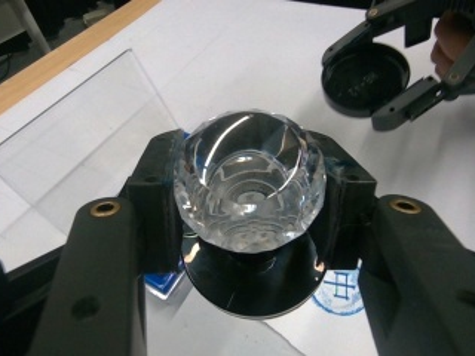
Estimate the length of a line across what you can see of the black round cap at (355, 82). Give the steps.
Real size ≈ 5.6 cm
Edge pixels: (328, 103), (397, 51)
Size in the image = √((397 − 328)² + (103 − 51)²) = 86 px
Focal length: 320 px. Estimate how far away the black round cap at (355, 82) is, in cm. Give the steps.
Depth = focal length × real size ÷ size in the image = 320 × 5.6 ÷ 86 = 20.8 cm
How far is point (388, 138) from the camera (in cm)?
29.9
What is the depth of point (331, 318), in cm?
20.4
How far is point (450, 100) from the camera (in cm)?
19.6
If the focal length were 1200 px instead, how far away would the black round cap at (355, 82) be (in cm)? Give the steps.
Depth = focal length × real size ÷ size in the image = 1200 × 5.6 ÷ 86 = 78.1 cm
